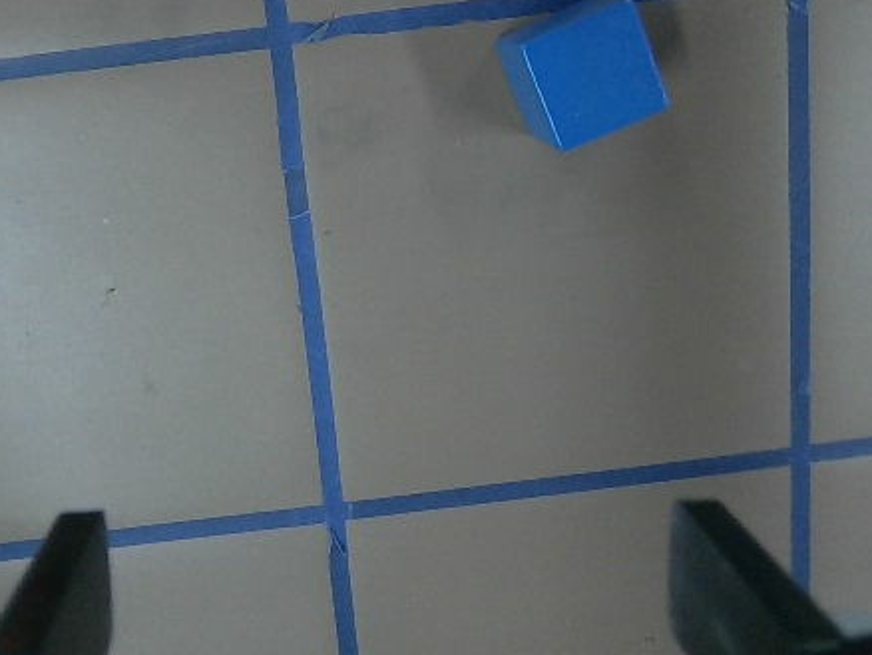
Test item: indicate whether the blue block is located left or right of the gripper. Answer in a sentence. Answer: Relative to the gripper, the blue block is on the right.
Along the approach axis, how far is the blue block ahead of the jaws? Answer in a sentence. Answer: Projected onto the approach axis, the distance from the fingertips to the blue block comes to 228 millimeters.
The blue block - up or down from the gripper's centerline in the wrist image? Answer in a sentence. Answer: From the wrist cam's viewpoint, getting the tool on the blue block means going up.
